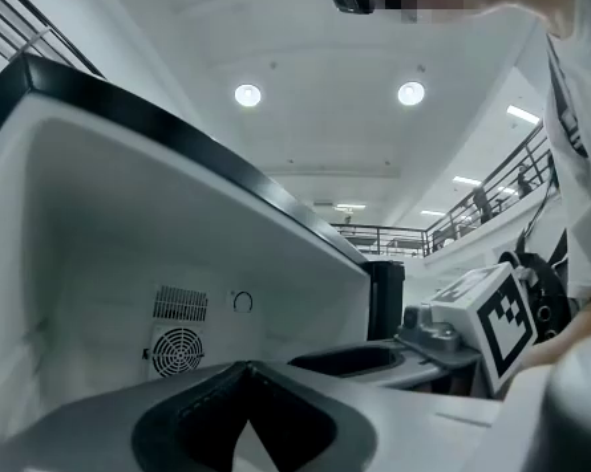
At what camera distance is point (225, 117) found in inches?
188.94

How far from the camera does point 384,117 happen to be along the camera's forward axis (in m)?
4.920

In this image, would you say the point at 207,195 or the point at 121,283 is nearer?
the point at 207,195

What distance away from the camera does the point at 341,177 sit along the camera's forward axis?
725.0 cm

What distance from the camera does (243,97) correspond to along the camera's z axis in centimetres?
374.2

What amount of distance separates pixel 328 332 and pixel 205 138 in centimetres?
31.7

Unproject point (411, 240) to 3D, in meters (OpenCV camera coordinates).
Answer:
(3.576, 0.075, 6.049)

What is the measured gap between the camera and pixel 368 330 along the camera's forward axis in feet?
0.962

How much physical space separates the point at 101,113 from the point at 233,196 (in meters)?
0.095

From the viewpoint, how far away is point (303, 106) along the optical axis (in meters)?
4.814

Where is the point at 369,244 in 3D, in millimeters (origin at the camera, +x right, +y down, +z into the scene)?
(2308, 235, 6246)

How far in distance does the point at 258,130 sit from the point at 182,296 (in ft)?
20.133

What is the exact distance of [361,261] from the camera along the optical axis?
28.2cm

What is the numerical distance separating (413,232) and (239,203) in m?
7.094

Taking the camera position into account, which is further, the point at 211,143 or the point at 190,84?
the point at 190,84

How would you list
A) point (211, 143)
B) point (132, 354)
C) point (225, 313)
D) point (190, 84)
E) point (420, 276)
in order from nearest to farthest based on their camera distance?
point (211, 143) → point (132, 354) → point (225, 313) → point (190, 84) → point (420, 276)

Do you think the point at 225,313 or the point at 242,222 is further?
the point at 225,313

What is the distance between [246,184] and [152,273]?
21.5 cm

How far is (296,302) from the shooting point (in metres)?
0.357

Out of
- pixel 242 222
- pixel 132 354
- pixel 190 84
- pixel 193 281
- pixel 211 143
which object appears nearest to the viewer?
pixel 211 143

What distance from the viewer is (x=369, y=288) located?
1.001 feet

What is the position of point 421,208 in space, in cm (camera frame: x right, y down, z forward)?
(519.1, -118.9, 797.7)

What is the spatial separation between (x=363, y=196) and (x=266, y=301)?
8.377 m
